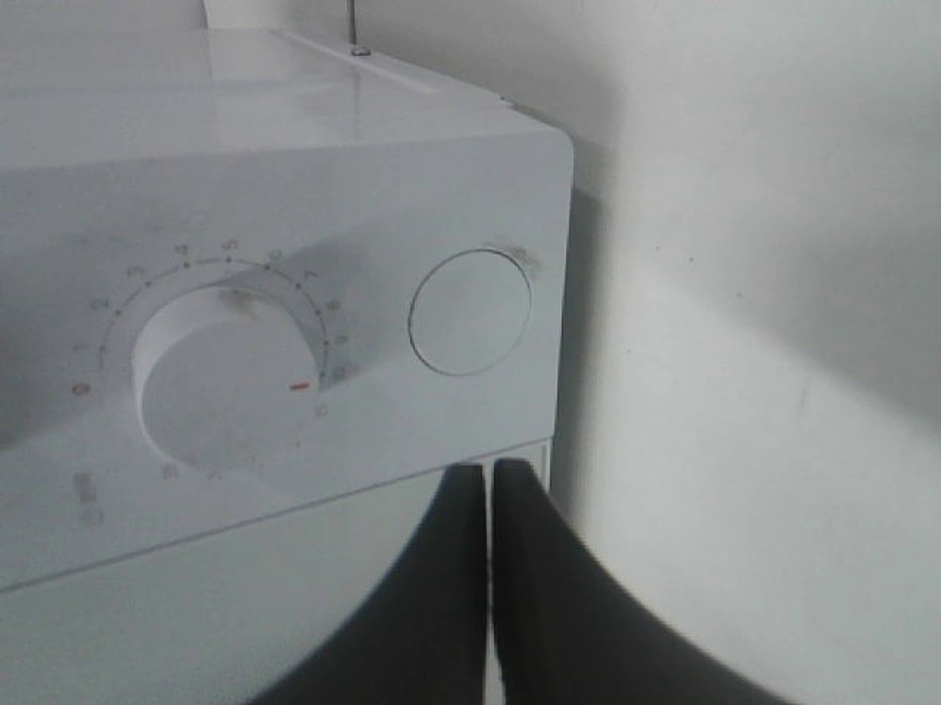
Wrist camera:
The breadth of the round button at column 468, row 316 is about 3.4 cm.
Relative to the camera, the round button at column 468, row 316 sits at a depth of 19.0 cm.
